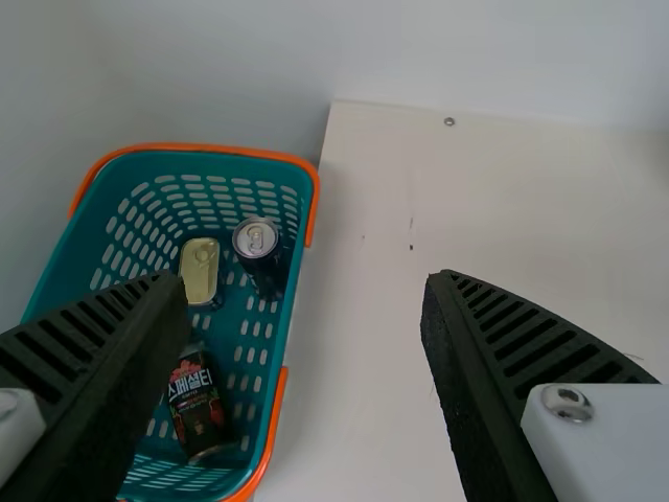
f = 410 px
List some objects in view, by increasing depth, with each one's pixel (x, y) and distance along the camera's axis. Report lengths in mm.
- black beverage can: [202, 427], 464 mm
- black beverage can: [256, 241], 478 mm
- teal plastic basket: [134, 211], 528 mm

